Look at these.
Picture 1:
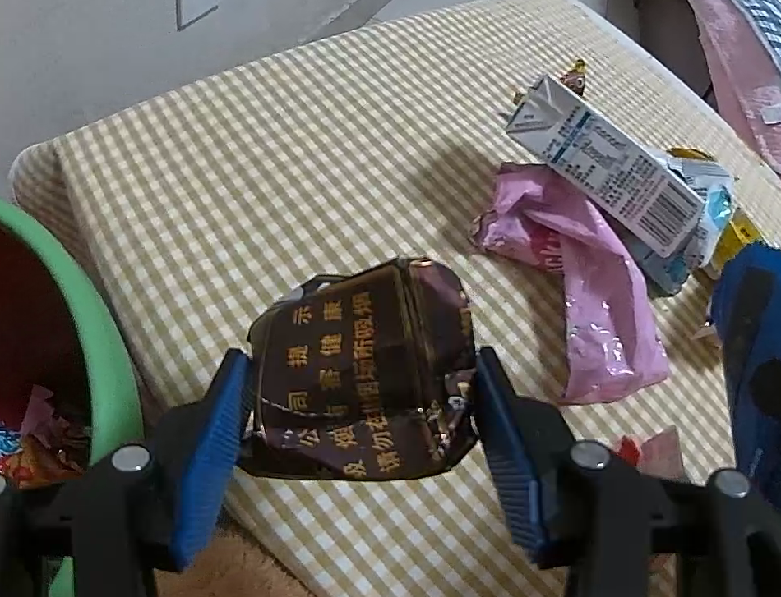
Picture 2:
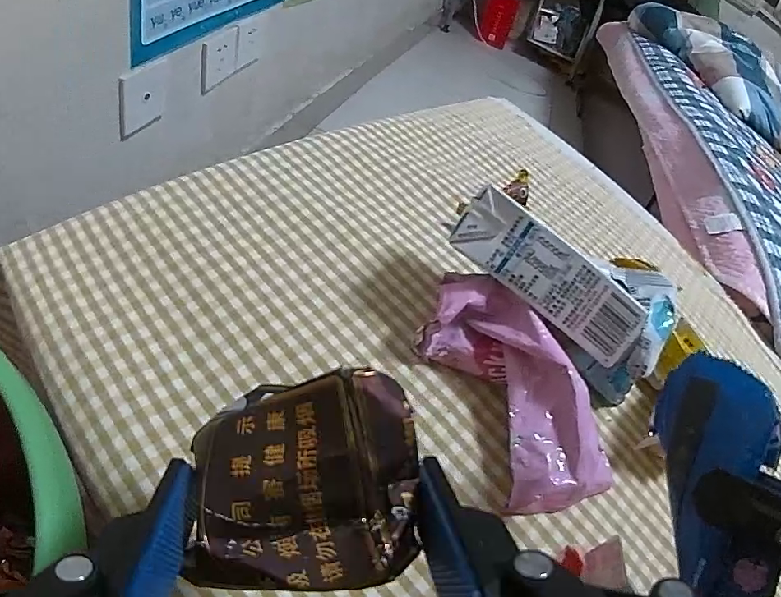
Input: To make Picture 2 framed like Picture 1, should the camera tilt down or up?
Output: down
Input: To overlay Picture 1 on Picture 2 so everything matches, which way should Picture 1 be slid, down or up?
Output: down
